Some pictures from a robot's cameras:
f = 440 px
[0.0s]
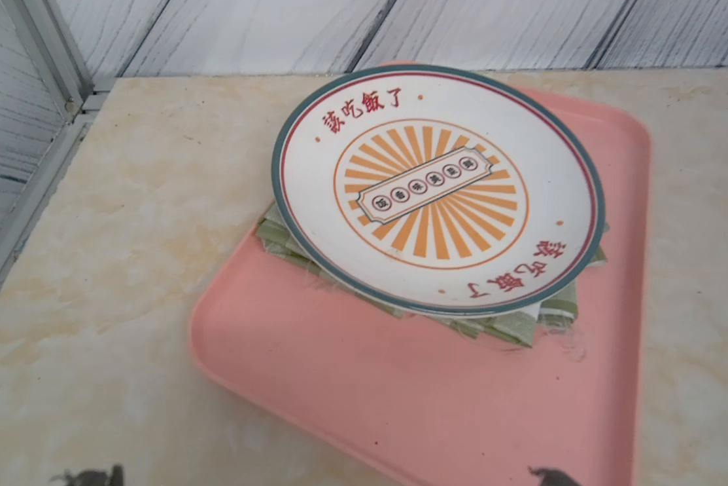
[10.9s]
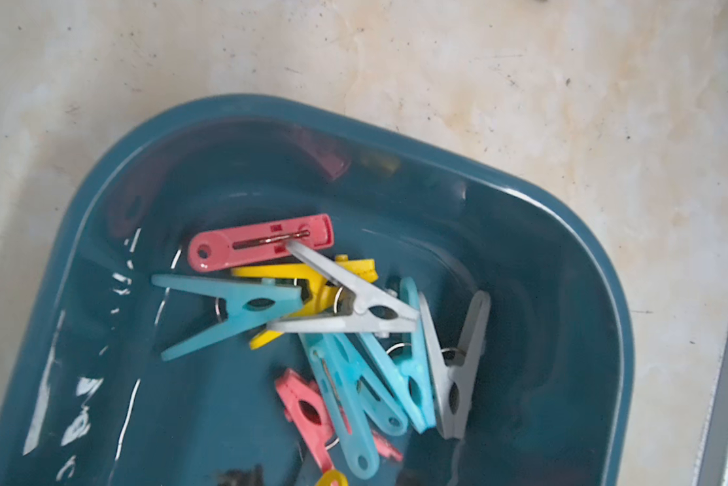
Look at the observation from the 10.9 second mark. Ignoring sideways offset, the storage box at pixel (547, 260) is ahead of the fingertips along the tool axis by 2.3 in.
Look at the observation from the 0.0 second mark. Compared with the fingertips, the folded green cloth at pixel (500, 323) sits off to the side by 3.9 in right.
